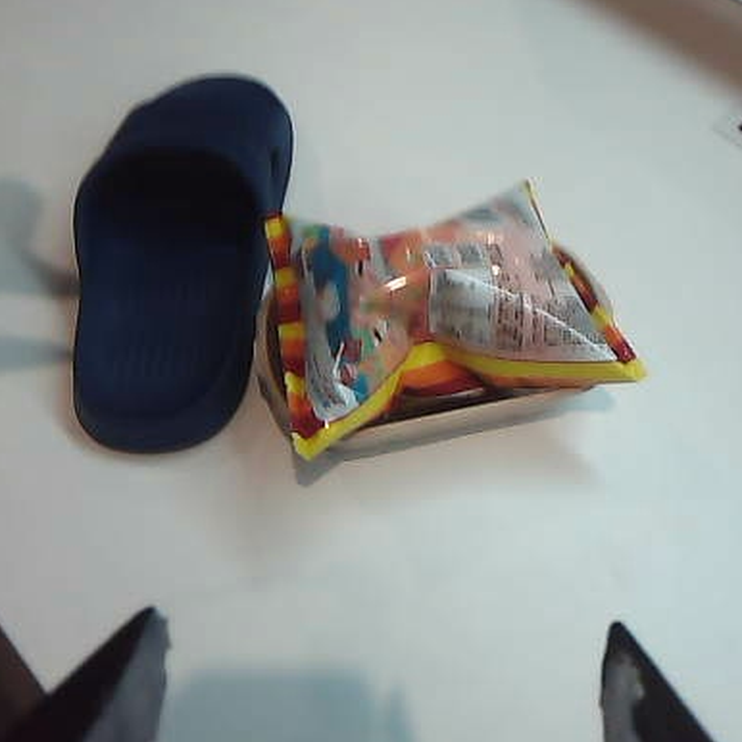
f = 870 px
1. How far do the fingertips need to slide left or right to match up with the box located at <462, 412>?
Right by 0.3 centimeters.
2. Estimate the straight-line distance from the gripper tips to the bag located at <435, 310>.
32.1 centimeters.
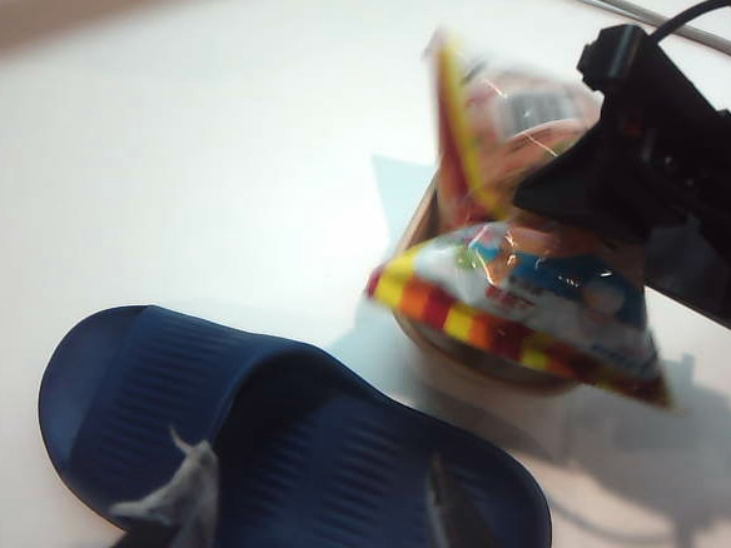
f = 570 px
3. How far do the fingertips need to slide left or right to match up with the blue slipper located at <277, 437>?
Left by 4.2 centimeters.
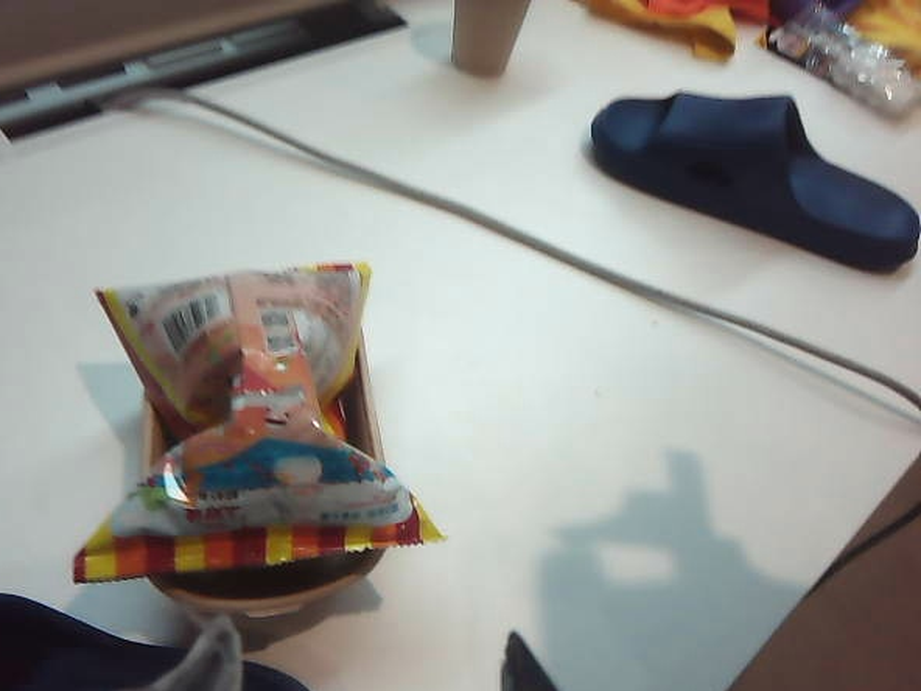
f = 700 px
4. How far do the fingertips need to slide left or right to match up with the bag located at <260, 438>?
Left by 6.2 centimeters.
